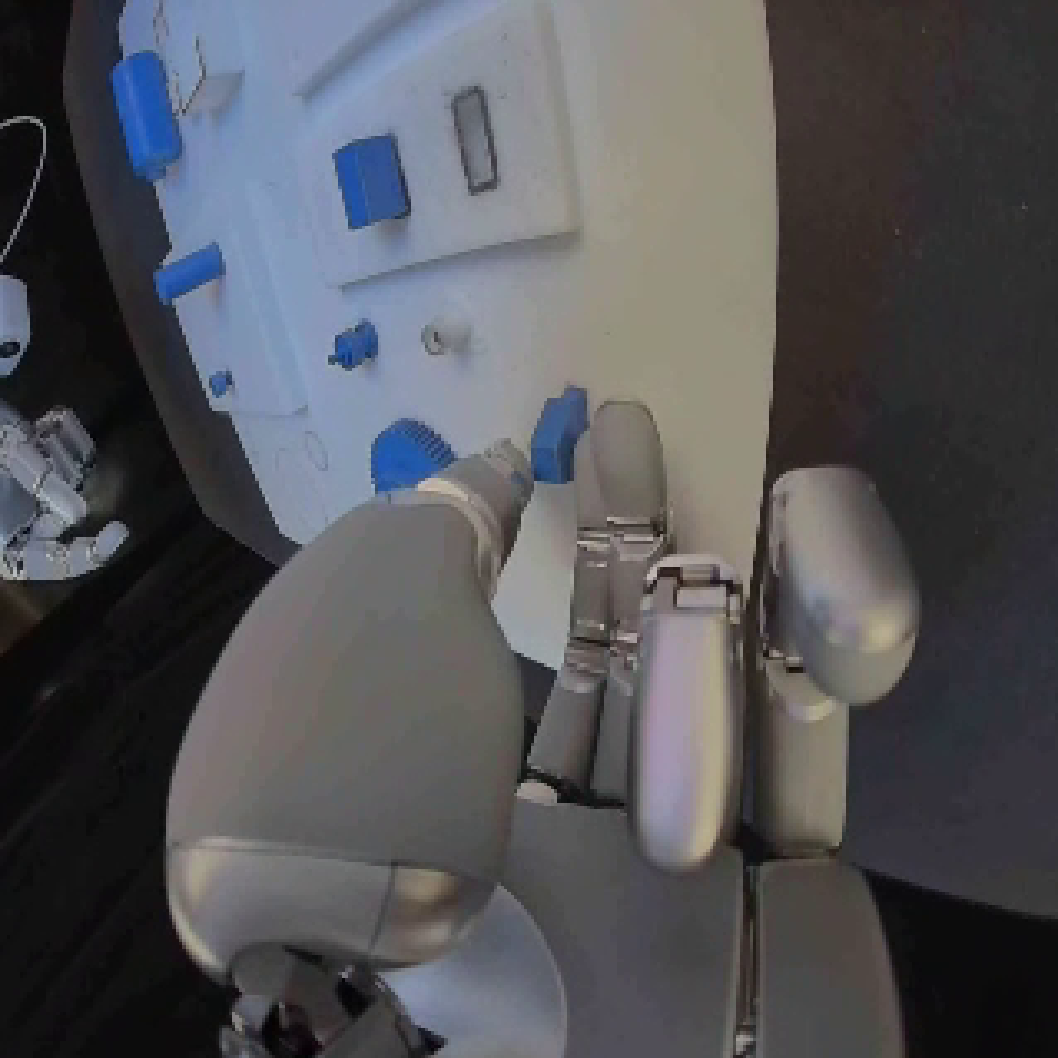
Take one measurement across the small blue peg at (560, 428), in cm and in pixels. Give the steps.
True size ≈ 3.0 cm
Edges: (543, 483), (574, 384)
Apparent size = √((574 - 543)² + (483 - 384)²) = 104 px
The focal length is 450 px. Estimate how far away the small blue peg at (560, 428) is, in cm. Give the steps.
Depth = focal length × true size / apparent size = 450 × 3.0 / 104 = 13.0 cm
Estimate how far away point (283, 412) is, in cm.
24.9
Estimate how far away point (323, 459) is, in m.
0.268
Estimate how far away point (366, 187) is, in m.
0.118
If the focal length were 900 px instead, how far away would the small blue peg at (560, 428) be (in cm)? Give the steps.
Depth = focal length × true size / apparent size = 900 × 3.0 / 104 = 26.0 cm
